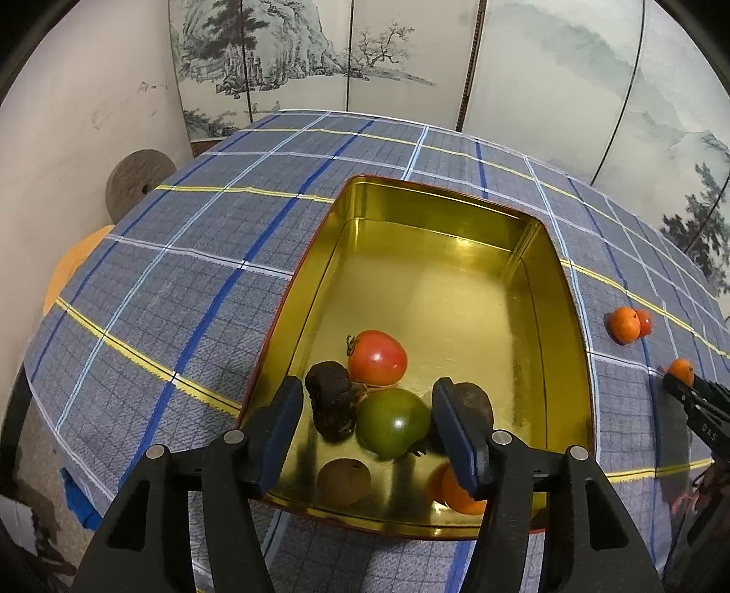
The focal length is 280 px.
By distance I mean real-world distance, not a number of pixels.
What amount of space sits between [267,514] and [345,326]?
0.13m

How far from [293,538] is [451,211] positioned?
0.26 meters

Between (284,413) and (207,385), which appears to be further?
(207,385)

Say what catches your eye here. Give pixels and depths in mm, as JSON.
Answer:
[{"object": "gold tin", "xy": [565, 293], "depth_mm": 161}]

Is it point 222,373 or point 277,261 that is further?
point 277,261

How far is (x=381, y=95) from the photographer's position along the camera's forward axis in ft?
2.58

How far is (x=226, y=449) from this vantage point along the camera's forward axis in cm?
6.7

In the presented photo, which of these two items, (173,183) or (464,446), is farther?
(173,183)

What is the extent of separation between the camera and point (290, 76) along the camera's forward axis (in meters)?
0.84

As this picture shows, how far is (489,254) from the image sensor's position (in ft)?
0.78

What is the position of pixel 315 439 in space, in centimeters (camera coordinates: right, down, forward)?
(-2.8, 7.3, 14.3)

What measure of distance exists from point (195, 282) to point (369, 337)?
159 millimetres

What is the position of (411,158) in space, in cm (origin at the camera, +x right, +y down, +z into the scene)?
(6.5, -21.5, 35.6)

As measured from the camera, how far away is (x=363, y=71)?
0.75 meters

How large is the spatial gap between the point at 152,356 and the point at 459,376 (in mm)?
220

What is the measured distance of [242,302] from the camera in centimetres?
19.5

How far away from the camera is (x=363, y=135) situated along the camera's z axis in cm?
39.9

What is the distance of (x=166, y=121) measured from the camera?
38.65 inches
